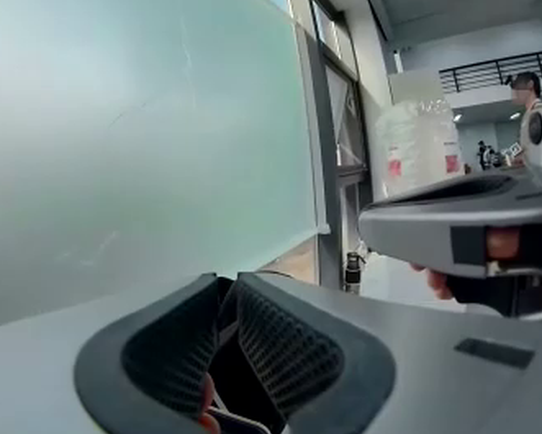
1. What depth does the camera see the spot at column 388, row 180 at? (in mm) Format: JSON
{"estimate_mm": 880}
2. What depth does the camera see the spot at column 243, row 94 at? (in mm) Format: JSON
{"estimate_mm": 817}
3. What depth does the camera see the spot at column 166, row 274 at? (in mm) Format: JSON
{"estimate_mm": 609}
4. What depth does the camera see the spot at column 81, row 56 at? (in mm) Format: JSON
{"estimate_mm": 352}
